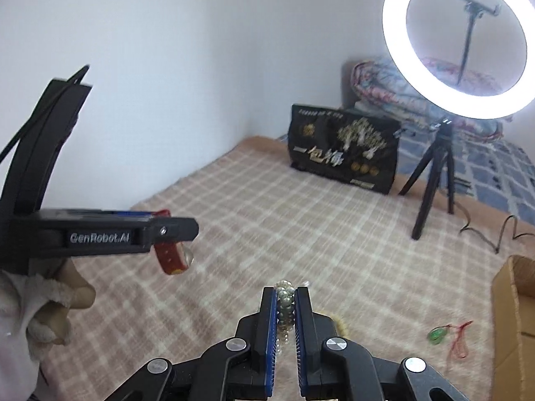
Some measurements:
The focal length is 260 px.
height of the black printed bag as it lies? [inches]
5.0 in.
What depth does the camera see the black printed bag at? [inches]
18.6 in.
